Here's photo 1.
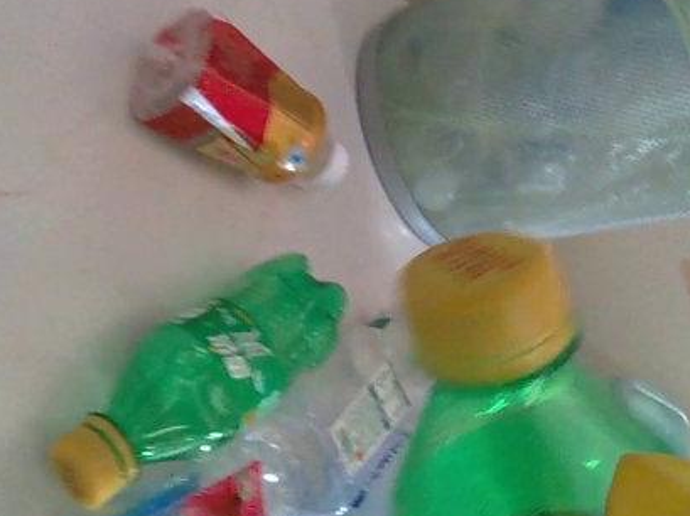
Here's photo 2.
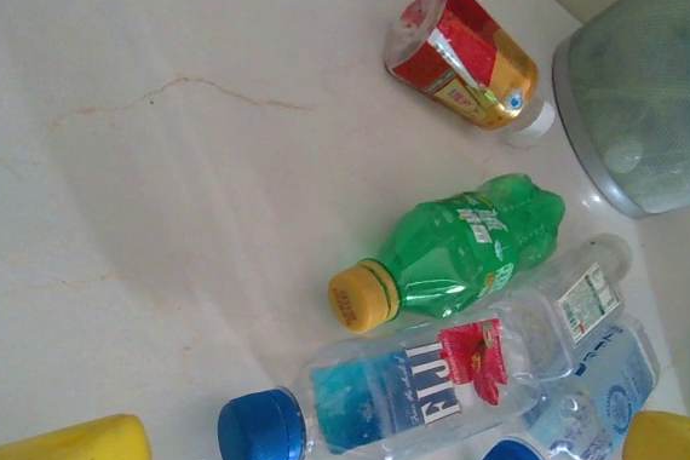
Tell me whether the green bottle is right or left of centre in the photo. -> Right.
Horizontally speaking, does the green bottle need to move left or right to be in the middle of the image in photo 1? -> Right.
